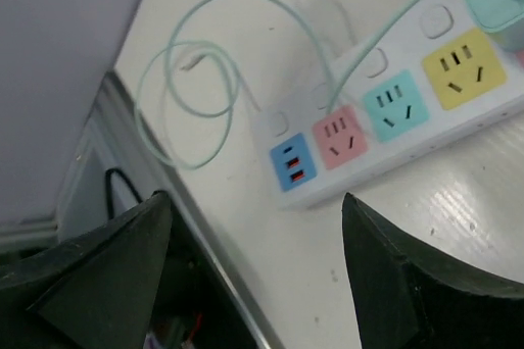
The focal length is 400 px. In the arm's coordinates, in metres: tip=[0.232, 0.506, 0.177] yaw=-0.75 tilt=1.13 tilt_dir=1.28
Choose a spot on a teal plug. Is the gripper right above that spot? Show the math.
Teal plug: pixel (520, 17)
Spot straight below the gripper: (422, 195)
Offset right in the picture: about 0.073 m
Offset up in the picture: about 0.075 m
Picture right, in the arm's axes = (cos(yaw), sin(yaw)) = (cos(-0.75), sin(-0.75)) = (0.732, -0.682)
Picture up, in the arm's axes = (-sin(yaw), cos(yaw)) = (0.682, 0.732)
Move = offset right * picture right + offset up * picture up = 0.073 * (0.732, -0.682) + 0.075 * (0.682, 0.732) = (0.105, 0.005) m
Target = tip + move = (0.232, 0.506) + (0.105, 0.005) = (0.337, 0.511) m
Length of the move = sqrt(0.105^2 + 0.005^2) = 0.105 m
Lined up (within 0.02 m)? 0.105 >= 0.02, so no
